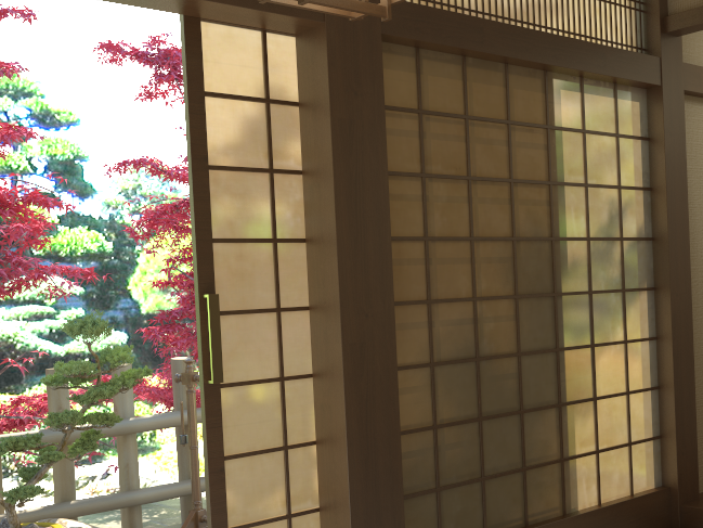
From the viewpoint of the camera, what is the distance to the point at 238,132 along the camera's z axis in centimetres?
344

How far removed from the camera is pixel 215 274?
335cm

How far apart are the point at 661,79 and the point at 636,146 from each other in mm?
352

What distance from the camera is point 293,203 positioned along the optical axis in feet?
11.7

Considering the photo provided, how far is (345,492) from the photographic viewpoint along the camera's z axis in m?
3.41

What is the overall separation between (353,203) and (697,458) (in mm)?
2477

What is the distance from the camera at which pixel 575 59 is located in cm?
429

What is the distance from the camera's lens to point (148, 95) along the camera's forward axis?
7.86 m

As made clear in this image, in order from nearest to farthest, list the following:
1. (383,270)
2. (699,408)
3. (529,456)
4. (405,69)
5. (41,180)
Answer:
(383,270), (405,69), (529,456), (699,408), (41,180)

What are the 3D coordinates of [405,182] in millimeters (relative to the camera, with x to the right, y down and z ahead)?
(212, -315, 3758)

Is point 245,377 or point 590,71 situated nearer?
point 245,377

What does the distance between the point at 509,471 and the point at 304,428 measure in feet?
3.32

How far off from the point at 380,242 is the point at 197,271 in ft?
2.23

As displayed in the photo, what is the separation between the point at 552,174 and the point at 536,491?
4.65ft

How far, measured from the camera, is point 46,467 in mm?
4982

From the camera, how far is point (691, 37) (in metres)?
5.00

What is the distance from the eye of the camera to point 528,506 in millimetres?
4090

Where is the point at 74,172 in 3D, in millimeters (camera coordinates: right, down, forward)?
(-2612, -852, 9420)

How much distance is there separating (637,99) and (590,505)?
200 centimetres

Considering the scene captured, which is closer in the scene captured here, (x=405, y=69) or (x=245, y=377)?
(x=245, y=377)

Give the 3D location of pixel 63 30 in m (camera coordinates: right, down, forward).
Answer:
(-2.69, -2.18, 9.45)

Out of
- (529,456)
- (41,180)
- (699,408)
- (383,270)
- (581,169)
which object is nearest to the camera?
(383,270)

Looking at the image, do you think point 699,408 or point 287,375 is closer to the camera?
point 287,375
